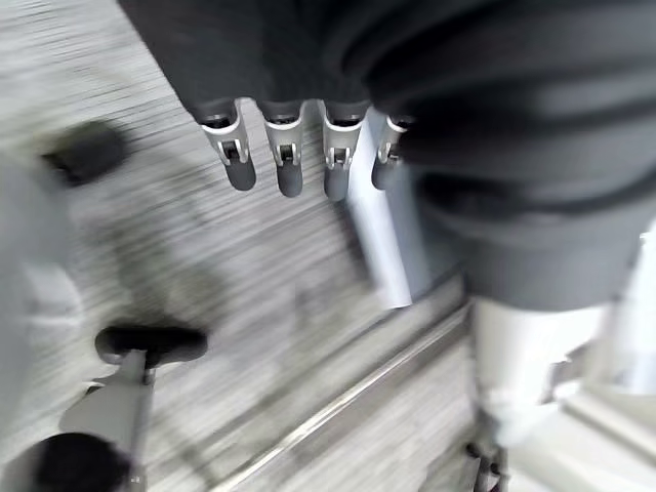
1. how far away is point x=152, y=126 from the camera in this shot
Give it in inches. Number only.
19.5
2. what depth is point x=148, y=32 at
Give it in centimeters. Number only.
7.0
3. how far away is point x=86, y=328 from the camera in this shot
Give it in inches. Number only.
21.0
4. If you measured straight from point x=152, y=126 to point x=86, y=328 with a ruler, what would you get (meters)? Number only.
0.346
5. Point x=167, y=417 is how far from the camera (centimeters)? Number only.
65.1
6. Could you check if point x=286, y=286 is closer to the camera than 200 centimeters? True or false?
True
